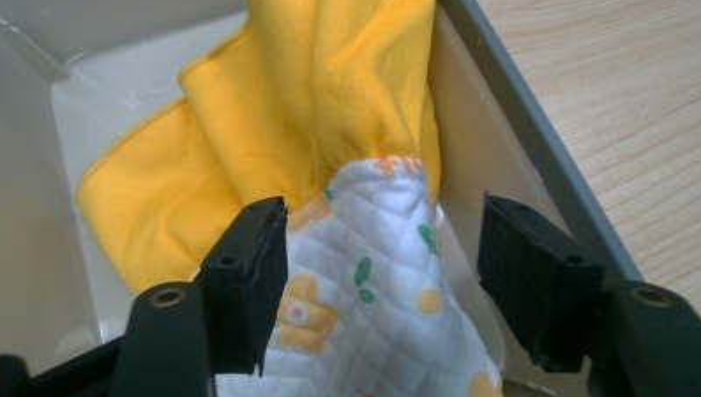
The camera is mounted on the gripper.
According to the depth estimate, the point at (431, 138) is 16 centimetres from the camera.
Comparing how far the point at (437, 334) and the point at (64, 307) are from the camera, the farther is the point at (64, 307).
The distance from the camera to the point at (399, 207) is 11 centimetres.
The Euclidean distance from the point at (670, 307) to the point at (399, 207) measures 6 centimetres.
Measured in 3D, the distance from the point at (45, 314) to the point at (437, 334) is 15 centimetres.
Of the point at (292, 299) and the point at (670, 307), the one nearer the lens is the point at (670, 307).
